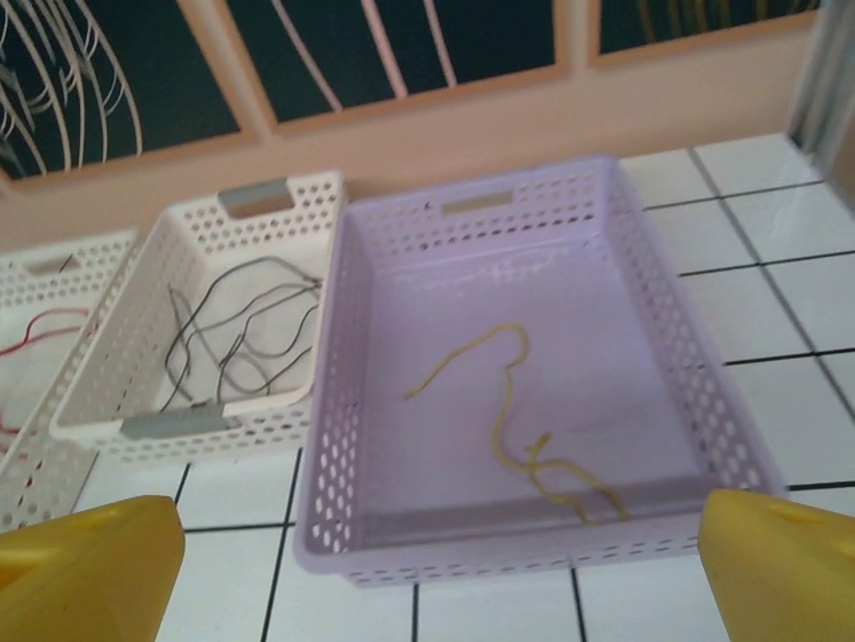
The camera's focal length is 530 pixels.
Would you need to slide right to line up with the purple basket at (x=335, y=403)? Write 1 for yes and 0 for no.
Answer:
0
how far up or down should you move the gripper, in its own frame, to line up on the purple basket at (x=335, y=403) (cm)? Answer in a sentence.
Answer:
In the tool frame, the vertical correction needed to align with the purple basket at (x=335, y=403) is 14.3 centimeters down.
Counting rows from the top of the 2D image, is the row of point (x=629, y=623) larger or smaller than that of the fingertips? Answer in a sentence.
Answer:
The row number is larger for point (x=629, y=623).
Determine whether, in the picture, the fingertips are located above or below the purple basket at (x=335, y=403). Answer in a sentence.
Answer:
The fingertips appear below the purple basket at (x=335, y=403) in the picture.
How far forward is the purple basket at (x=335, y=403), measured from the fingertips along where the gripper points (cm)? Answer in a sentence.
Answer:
Projected onto the approach axis, the distance from the fingertips to the purple basket at (x=335, y=403) comes to 24.2 centimeters.
